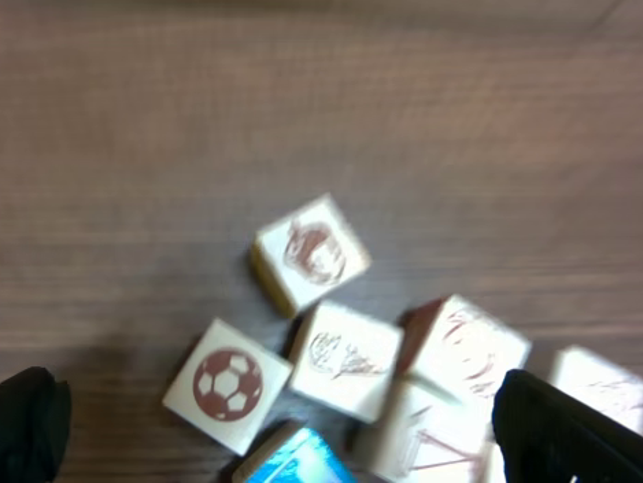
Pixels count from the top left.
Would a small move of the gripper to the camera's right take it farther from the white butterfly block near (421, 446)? no
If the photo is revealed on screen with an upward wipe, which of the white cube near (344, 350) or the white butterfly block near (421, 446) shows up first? the white butterfly block
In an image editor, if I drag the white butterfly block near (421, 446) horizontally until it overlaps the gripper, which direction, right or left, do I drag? left
